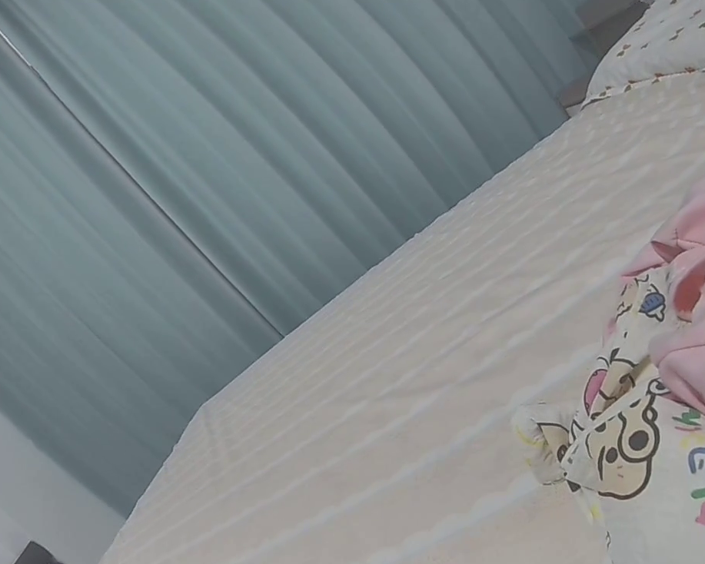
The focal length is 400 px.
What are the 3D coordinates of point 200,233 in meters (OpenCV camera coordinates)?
(-0.565, -0.197, 1.465)

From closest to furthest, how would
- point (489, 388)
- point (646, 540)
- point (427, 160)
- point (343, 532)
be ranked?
point (646, 540) < point (343, 532) < point (489, 388) < point (427, 160)

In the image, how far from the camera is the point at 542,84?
1320 millimetres

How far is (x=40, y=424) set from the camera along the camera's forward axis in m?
1.767

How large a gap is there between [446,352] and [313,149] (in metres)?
1.118

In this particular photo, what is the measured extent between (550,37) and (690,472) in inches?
63.82

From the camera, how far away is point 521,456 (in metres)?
0.234

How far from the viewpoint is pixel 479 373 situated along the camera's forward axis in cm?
35.1

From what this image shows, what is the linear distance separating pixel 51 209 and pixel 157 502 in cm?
137.6

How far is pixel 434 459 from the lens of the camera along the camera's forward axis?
0.290 m

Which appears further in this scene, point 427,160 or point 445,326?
point 427,160

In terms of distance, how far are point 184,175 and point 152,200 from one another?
161mm

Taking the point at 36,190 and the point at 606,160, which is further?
the point at 36,190

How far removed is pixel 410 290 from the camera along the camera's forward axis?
2.384 ft

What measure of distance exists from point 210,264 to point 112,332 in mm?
606

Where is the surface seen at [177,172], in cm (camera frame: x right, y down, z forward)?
(-63.1, -42.1, 141.2)

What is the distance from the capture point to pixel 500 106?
1.336 metres

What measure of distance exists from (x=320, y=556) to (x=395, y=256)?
0.870 m

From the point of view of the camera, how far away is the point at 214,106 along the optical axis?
1350 mm

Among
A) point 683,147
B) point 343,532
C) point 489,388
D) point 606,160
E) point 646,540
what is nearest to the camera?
point 646,540

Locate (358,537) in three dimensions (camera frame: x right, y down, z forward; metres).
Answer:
(0.005, 0.196, 0.266)

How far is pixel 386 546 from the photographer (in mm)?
240

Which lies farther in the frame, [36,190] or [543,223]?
[36,190]
